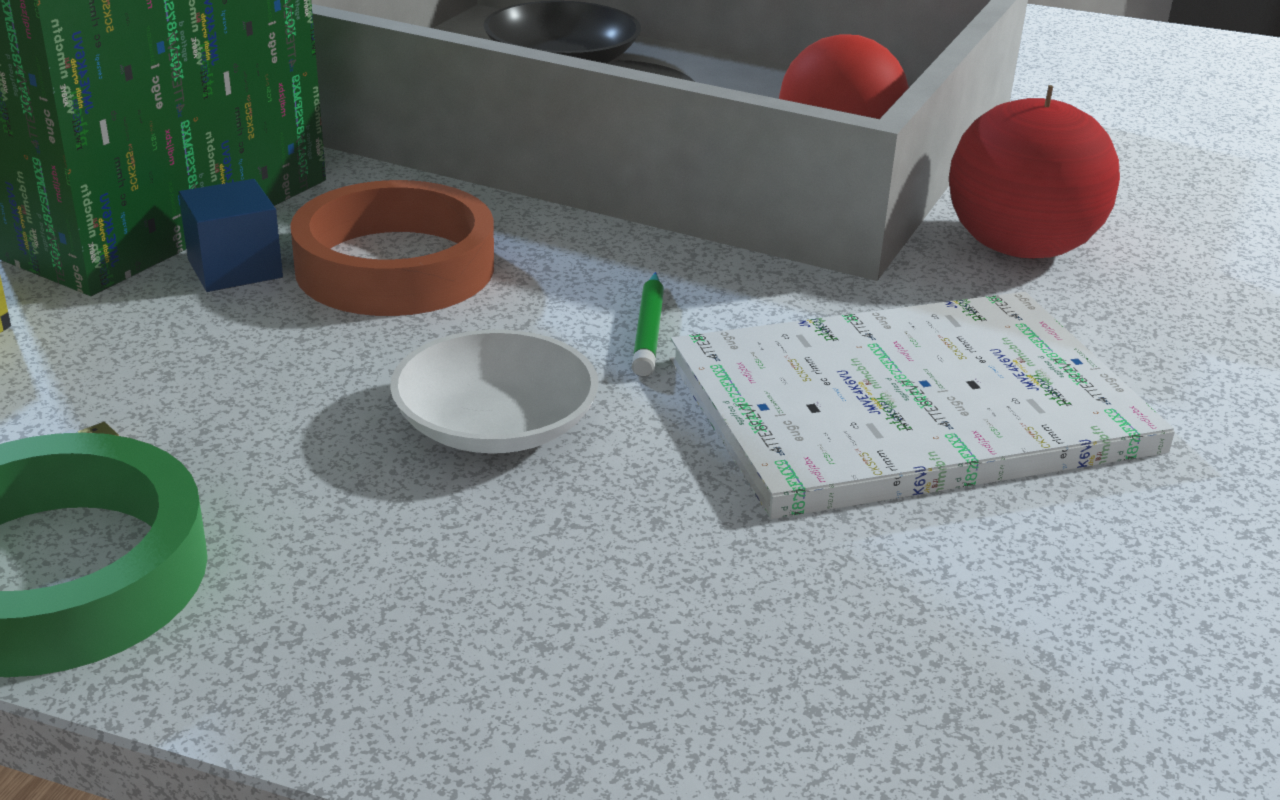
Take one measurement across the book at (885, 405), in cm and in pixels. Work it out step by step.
Physical span ≈ 17.3 cm
Edge pixels: (714, 428), (1117, 376)
Span in the image = √((1117 − 714)² + (428 − 376)²) = 406 px
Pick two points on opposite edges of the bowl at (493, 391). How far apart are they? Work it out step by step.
Physical span ≈ 8.0 cm
Edge pixels: (391, 391), (596, 391)
Span in the image = 596 − 391 = 205 px
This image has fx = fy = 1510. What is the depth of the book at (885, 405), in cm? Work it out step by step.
Depth = focal length × physical span / span in the image = 1510 × 17.3 / 406 = 64.3 cm
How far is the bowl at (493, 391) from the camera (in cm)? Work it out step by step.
Depth = focal length × physical span / span in the image = 1510 × 8.0 / 205 = 58.9 cm
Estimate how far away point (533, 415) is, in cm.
60.5
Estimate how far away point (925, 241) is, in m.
0.76
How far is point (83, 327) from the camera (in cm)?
65.8
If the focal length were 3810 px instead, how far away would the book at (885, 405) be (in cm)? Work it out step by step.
Depth = focal length × physical span / span in the image = 3810 × 17.3 / 406 = 162.3 cm
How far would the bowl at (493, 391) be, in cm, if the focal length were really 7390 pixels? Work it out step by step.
Depth = focal length × physical span / span in the image = 7390 × 8.0 / 205 = 288.4 cm
